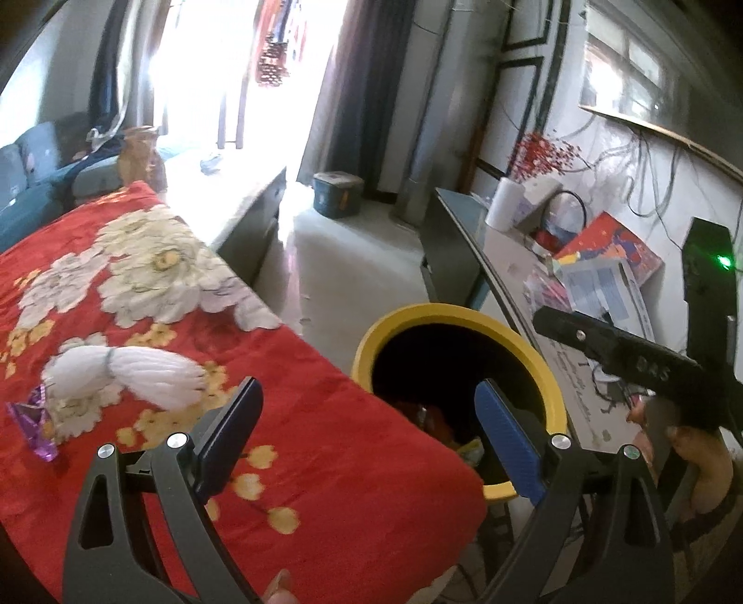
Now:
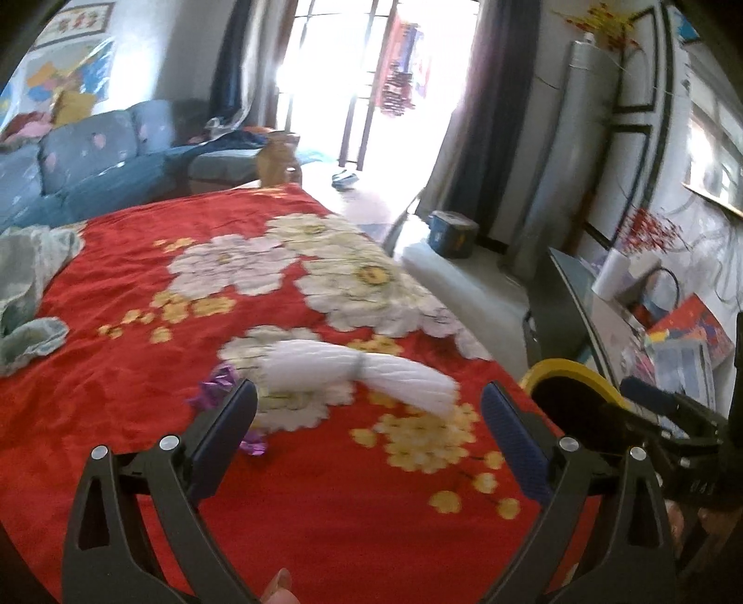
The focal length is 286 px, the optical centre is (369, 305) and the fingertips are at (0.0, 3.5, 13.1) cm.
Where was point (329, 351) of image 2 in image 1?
[86, 353]
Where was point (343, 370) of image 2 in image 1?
[95, 372]
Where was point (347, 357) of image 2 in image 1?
[98, 357]
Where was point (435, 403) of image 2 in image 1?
[157, 396]
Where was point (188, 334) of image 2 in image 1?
[25, 363]
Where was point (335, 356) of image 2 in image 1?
[89, 357]
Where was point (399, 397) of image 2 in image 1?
[133, 391]
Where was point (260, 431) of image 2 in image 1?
[59, 440]
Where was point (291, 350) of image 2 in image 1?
[66, 359]
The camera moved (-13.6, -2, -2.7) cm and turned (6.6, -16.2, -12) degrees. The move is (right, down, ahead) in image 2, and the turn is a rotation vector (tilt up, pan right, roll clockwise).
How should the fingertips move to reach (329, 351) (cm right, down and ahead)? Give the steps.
Match in image 1: (86, 353)
Lens distortion: too large to triangulate
Depth ~ 20.0 cm
Right of the camera = (x - centre x) * depth / focal length = (329 - 369) * 20.0 / 286 = -2.8 cm
Down from the camera = (y - centre y) * depth / focal length = (351 - 305) * 20.0 / 286 = 3.2 cm
From the fingertips = (right, down, depth) - fingertips = (-2.8, 3.2, 20.0) - (0.0, 3.5, 13.1) = (-2.8, -0.3, 6.9) cm
Between the fingers? no
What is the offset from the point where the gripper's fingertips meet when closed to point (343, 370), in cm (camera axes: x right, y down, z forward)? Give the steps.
Match in image 1: (95, 372)
Lens distortion: too large to triangulate
Depth ~ 19.5 cm
Right of the camera ~ -1.8 cm
Down from the camera ~ 4.6 cm
From the fingertips = (right, down, depth) - fingertips = (-1.8, 4.6, 19.5) - (0.0, 3.5, 13.1) = (-1.8, 1.1, 6.4) cm
Between the fingers? no
